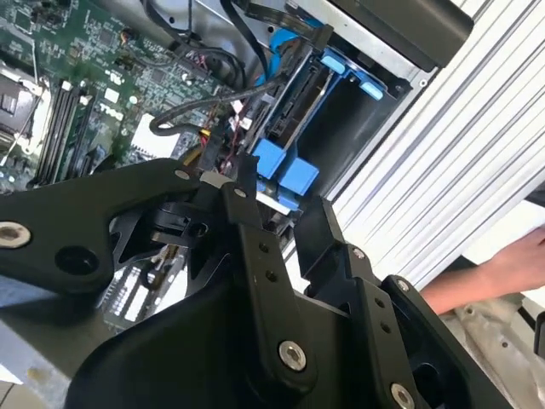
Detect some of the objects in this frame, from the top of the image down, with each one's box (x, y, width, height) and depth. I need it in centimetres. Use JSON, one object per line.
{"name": "black cable", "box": [220, 0, 48, 79], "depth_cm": 25.7}
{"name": "green motherboard", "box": [0, 0, 222, 183], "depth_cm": 36.7}
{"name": "black cable", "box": [124, 40, 55, 28], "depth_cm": 34.5}
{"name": "black cable", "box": [139, 260, 24, 31], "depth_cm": 44.8}
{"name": "black cable", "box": [518, 307, 18, 24], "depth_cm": 92.3}

